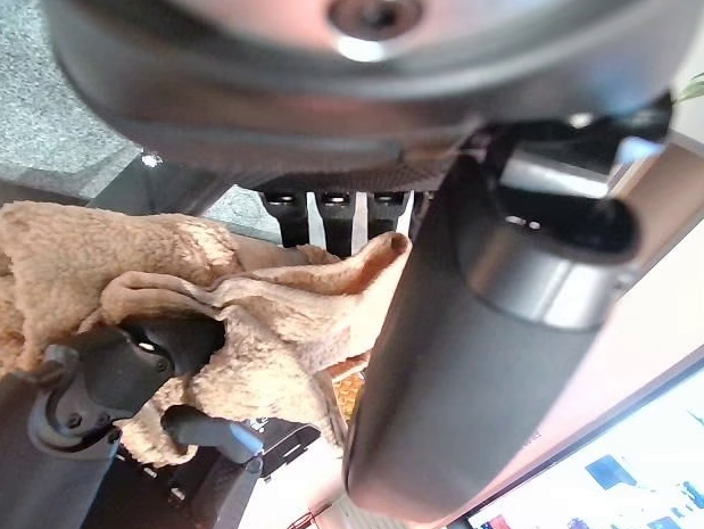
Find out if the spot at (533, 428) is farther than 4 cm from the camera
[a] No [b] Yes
b
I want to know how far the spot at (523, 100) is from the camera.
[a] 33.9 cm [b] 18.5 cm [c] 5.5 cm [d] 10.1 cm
c
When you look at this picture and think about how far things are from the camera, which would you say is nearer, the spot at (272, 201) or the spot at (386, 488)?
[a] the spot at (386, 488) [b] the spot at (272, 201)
a
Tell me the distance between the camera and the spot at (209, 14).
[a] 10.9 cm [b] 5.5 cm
b
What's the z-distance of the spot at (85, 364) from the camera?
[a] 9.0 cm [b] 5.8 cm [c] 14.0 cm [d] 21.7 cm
a
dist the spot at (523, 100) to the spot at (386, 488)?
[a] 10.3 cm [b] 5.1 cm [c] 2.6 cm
a
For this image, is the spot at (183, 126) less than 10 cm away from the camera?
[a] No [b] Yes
b
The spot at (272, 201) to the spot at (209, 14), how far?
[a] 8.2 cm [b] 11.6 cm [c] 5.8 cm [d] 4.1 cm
a
